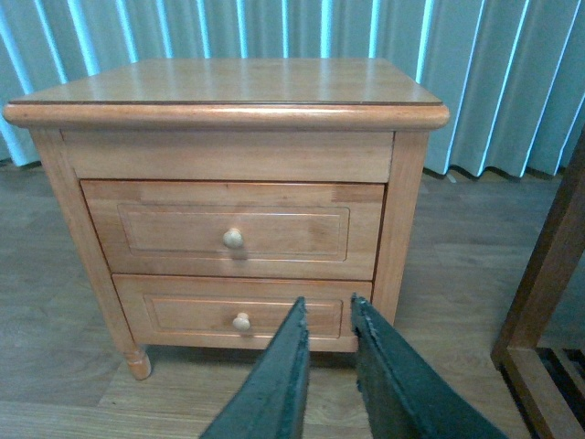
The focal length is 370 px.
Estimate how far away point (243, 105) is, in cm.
37.9
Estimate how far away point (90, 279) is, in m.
0.53
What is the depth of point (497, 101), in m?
1.22
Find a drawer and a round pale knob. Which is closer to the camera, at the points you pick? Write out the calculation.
Drawer: pixel (159, 228), depth ≈ 47.3 cm
Round pale knob: pixel (242, 325), depth ≈ 53.6 cm
Depths: 47.3 < 53.6
Answer: drawer
